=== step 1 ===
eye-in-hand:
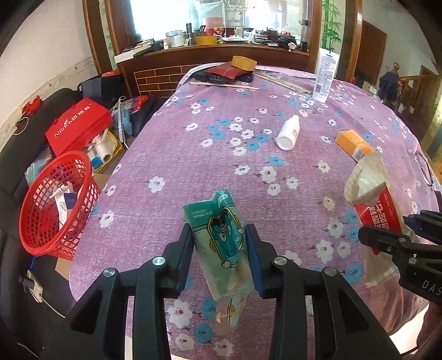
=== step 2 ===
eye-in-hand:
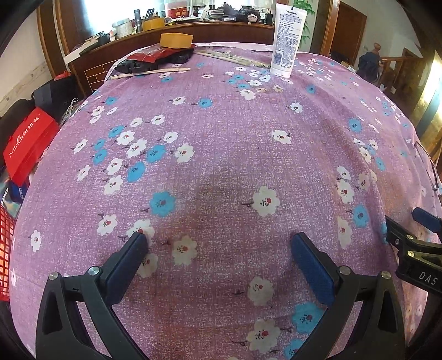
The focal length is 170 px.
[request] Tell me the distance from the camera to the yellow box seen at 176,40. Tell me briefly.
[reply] Estimated at 26.7 centimeters.
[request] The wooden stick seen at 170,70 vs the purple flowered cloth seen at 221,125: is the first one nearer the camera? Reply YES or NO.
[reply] NO
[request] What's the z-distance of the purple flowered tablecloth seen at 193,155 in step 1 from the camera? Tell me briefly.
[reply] Roughly 25.3 centimeters.
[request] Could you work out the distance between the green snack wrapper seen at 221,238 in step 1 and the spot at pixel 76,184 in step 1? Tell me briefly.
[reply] Roughly 34.4 centimeters in a straight line.
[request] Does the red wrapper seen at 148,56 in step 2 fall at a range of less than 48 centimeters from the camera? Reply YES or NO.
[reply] YES
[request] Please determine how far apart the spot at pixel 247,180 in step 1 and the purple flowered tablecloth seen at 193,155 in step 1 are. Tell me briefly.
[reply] 9.1 centimeters or so.
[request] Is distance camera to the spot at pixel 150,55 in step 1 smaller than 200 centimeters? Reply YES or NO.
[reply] YES
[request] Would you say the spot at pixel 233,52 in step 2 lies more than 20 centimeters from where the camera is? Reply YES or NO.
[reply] YES
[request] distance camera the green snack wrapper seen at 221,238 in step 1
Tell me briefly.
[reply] Depth: 11.3 centimeters.
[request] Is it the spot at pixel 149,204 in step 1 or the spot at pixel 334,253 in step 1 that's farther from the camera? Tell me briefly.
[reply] Looks like the spot at pixel 149,204 in step 1.
